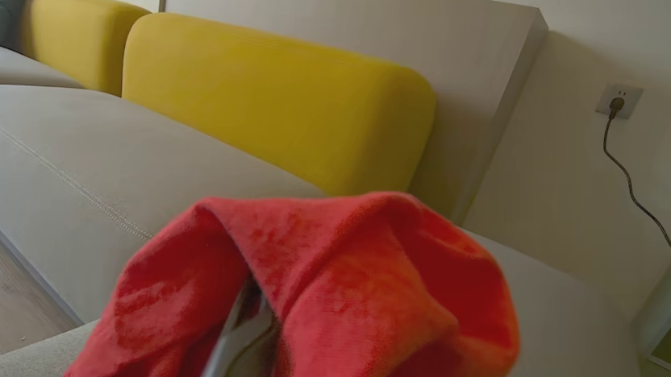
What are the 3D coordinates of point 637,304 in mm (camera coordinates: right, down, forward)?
(848, 328, 1206)

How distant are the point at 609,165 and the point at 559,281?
2.119ft

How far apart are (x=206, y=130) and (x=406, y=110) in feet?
1.877

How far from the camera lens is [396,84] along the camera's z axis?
864 mm

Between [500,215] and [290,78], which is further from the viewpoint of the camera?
[500,215]

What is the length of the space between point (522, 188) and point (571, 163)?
0.478 feet

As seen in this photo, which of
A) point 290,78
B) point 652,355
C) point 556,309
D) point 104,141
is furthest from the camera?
point 652,355

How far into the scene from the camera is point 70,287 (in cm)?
60.8

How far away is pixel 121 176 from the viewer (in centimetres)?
65.1

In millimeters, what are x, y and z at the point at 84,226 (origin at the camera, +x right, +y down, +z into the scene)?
(-384, 59, 562)

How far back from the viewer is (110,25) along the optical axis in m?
1.311

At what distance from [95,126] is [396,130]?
67.7cm

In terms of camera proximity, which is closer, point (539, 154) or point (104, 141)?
point (104, 141)

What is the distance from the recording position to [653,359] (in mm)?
1198

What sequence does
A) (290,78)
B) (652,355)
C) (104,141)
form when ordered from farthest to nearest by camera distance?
1. (652,355)
2. (290,78)
3. (104,141)

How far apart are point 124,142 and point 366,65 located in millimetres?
547

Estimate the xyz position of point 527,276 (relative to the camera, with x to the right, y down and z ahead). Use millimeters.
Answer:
(315, 147, 697)

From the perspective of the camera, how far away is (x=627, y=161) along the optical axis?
3.869 ft

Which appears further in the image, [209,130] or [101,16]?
[101,16]

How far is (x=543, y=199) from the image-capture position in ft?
4.204

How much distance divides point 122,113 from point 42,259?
1.564 ft

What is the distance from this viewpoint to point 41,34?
4.947 ft

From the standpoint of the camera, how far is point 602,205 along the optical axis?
3.987 feet
